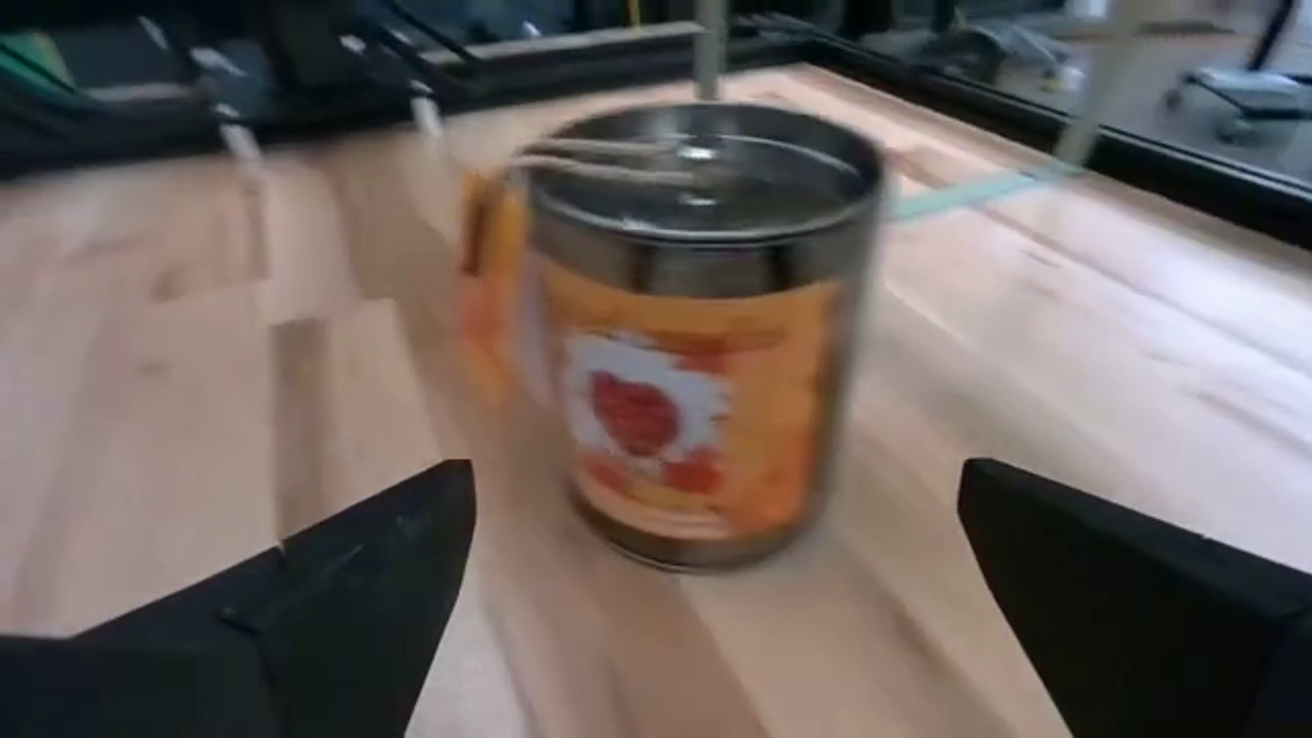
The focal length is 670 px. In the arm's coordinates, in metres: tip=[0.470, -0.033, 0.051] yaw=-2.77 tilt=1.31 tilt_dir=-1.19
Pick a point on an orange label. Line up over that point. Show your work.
Orange label: at (689, 376)
Where the gripper would land: (733, 672)
Offset right in the image ≈ -0.006 m
Offset up in the image ≈ 0.025 m
Image right, in the arm's axes = (cos(yaw), sin(yaw)) = (cos(-2.77), sin(-2.77)) = (-0.932, -0.363)
Image up, in the arm's axes = (-sin(yaw), cos(yaw)) = (0.363, -0.932)
Move = offset right * image right + offset up * image up = -0.006 * (-0.932, -0.363) + 0.025 * (0.363, -0.932) = (0.015, -0.021) m
Target = tip + move = (0.470, -0.033) + (0.015, -0.021) = (0.485, -0.054) m
Length of the move = sqrt(0.015^2 + (-0.021)^2) = 0.026 m
Already lined up (within 0.02 m)? 0.026 >= 0.02, so no
